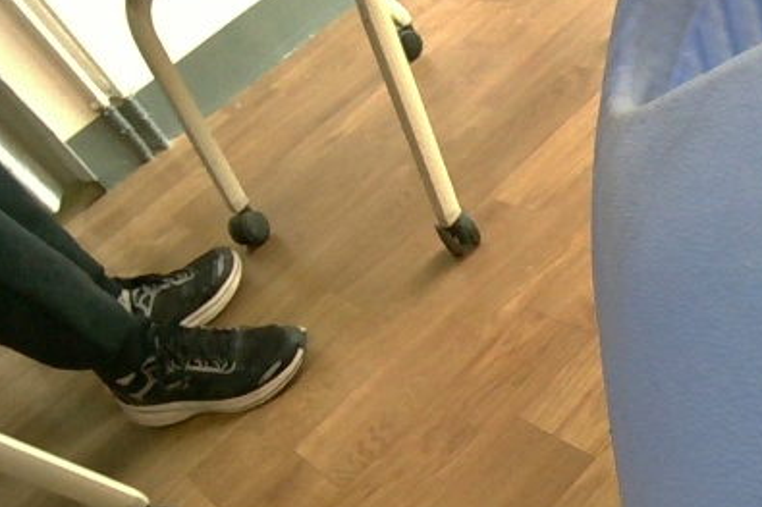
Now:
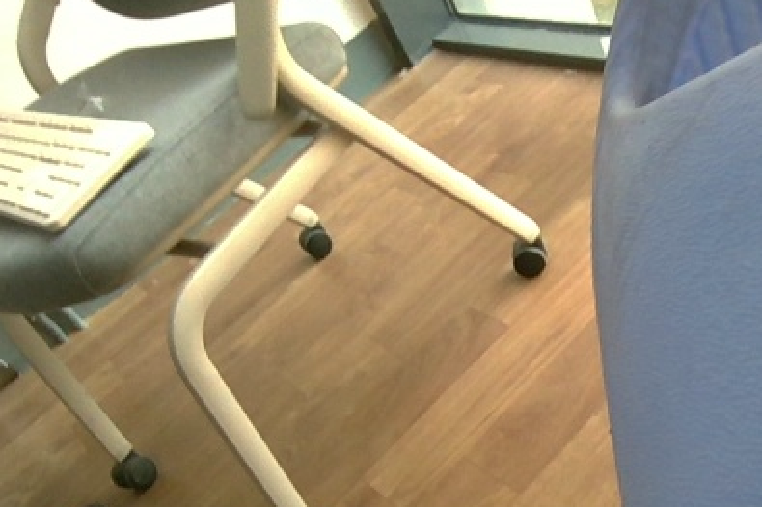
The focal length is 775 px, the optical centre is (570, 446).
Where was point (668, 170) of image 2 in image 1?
on the gripper
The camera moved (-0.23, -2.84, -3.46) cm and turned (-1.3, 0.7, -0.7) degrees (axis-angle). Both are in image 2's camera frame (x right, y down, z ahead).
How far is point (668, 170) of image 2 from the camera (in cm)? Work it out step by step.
Match in image 1: it moves with the camera, so can't triangulate
Estimated depth ≈ 7.3 cm
